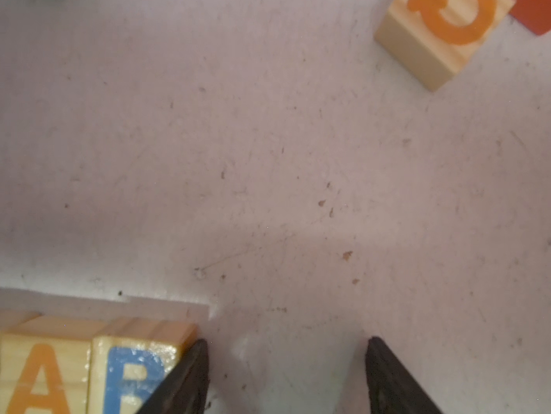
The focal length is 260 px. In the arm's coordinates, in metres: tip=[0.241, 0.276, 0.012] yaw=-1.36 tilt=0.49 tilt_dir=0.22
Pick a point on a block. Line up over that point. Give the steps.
Block: at (443, 15)
Spot straight below the gripper: (293, 346)
Gap right in the picture ≈ 0.049 m
Gap up in the picture ≈ 0.107 m
Picture right, in the arm's axes = (cos(yaw), sin(yaw)) = (cos(-1.36), sin(-1.36)) = (0.209, -0.978)
Picture up, in the arm's axes = (-sin(yaw), cos(yaw)) = (0.978, 0.209)
Move = gap right × picture right + gap up × picture up = 0.049 × (0.209, -0.978) + 0.107 × (0.978, 0.209) = (0.115, -0.026) m
Goal = tip + move = (0.241, 0.276) + (0.115, -0.026) = (0.356, 0.250) m
Distance to move = √(0.115² + (-0.026)²) = 0.118 m
Already lined up (within 0.02 m)? 0.118 ≥ 0.02, so no
